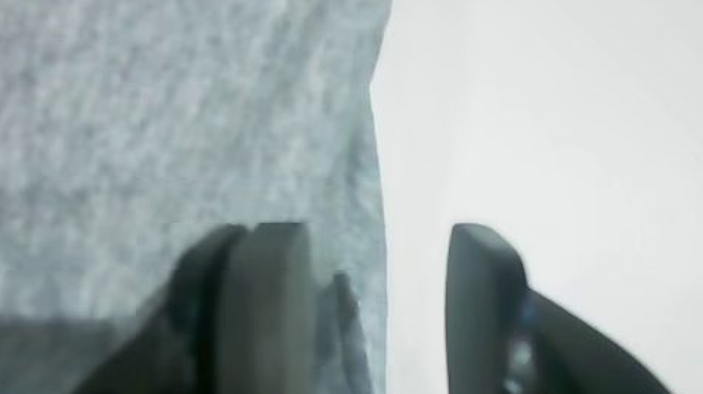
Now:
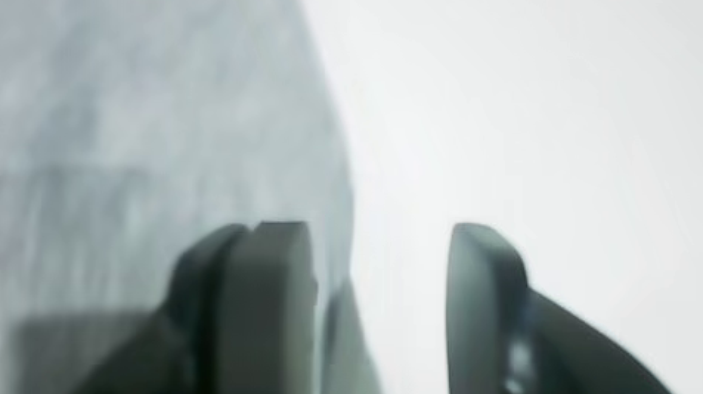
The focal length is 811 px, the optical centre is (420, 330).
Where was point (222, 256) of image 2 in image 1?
on the gripper
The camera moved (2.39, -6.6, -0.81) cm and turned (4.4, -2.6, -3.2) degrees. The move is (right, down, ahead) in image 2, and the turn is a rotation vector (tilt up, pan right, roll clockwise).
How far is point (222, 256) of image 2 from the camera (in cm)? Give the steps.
Match in image 1: it moves with the camera, so can't triangulate
Depth ≈ 9.2 cm
